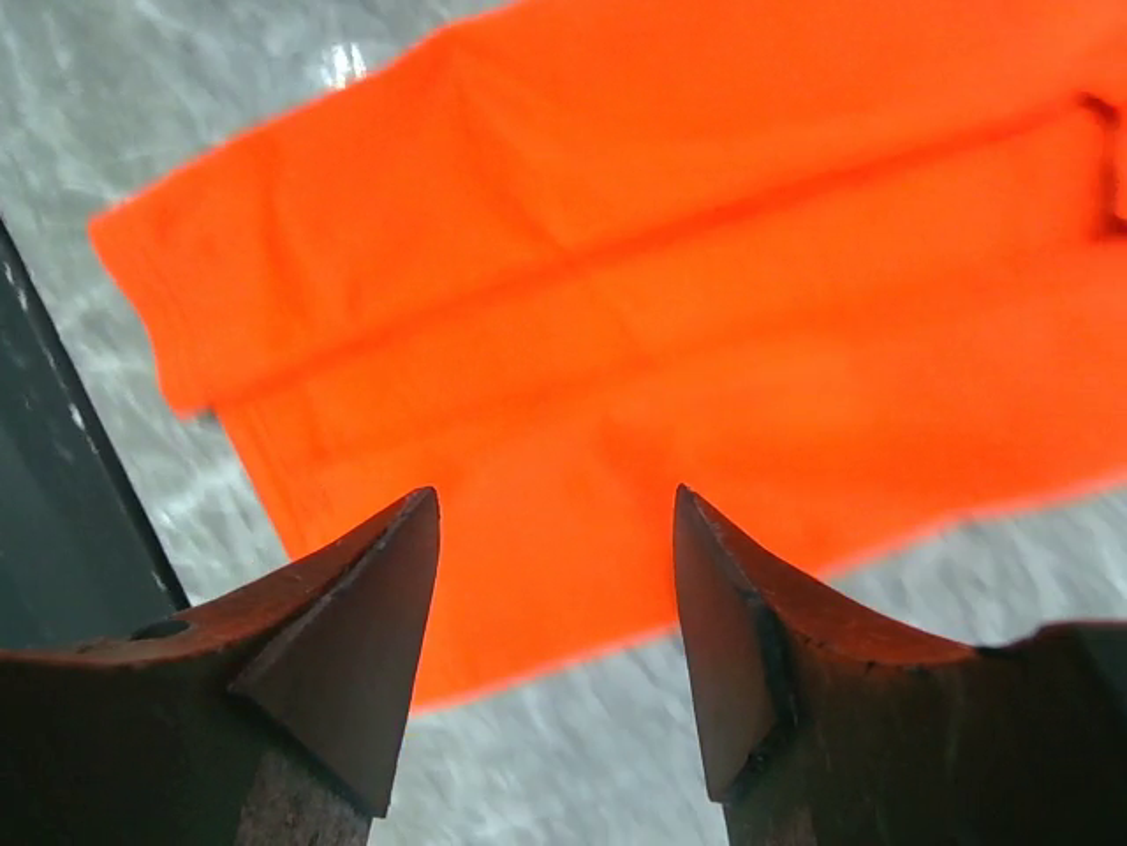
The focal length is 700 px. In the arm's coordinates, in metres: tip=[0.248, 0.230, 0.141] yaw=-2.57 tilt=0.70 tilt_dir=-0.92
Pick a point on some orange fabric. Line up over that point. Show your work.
Orange fabric: at (780, 256)
Going straight down, the gripper lands at: (587, 408)
Gap right in the image ≈ 0.072 m
Gap up in the image ≈ 0.058 m
Image right, in the arm's axes = (cos(yaw), sin(yaw)) = (cos(-2.57), sin(-2.57)) = (-0.841, -0.541)
Image up, in the arm's axes = (-sin(yaw), cos(yaw)) = (0.541, -0.841)
Move = gap right × image right + gap up × image up = 0.072 × (-0.841, -0.541) + 0.058 × (0.541, -0.841) = (-0.029, -0.088) m
Target = tip + move = (0.248, 0.230) + (-0.029, -0.088) = (0.219, 0.142) m
Length of the move = √((-0.029)² + (-0.088)²) = 0.093 m
Lined up already (within 0.02 m)? 0.093 ≥ 0.02, so no
